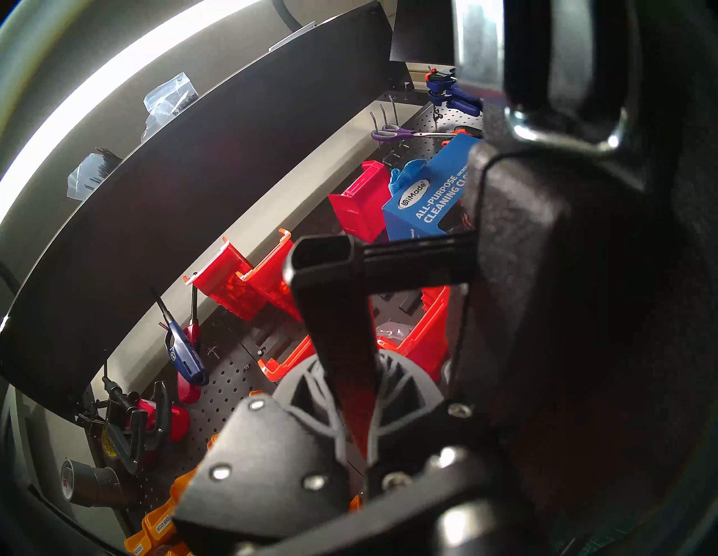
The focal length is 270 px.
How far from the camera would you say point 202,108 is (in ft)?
1.774

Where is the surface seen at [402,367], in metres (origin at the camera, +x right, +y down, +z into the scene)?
(0.017, 0.034, 0.104)

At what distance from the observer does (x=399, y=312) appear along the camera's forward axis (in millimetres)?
478

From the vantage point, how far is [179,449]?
45.1 cm

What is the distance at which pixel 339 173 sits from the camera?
943 mm

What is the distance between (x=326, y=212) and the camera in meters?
0.670

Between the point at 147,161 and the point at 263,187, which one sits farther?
the point at 263,187

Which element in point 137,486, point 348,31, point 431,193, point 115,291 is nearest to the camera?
point 431,193

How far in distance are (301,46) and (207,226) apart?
53.2 cm

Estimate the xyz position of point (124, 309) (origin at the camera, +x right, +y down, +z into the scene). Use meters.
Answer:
(-0.583, 0.077, 0.601)

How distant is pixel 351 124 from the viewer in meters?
1.110

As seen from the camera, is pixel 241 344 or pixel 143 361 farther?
pixel 143 361

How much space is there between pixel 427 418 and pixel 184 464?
58.2cm

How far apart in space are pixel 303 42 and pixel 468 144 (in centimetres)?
58.4

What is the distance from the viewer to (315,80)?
70.6 cm

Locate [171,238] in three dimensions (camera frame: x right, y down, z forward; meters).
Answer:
(-0.458, -0.099, 0.624)

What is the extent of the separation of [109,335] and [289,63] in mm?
834

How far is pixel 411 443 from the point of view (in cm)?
6.7

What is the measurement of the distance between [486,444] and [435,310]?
0.236m

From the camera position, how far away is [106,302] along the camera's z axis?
55.8cm

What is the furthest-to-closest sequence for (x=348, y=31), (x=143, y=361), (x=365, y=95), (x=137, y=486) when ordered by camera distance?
(x=365, y=95) → (x=143, y=361) → (x=348, y=31) → (x=137, y=486)

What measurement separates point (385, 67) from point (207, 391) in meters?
1.092

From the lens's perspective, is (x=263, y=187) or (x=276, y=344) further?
(x=263, y=187)
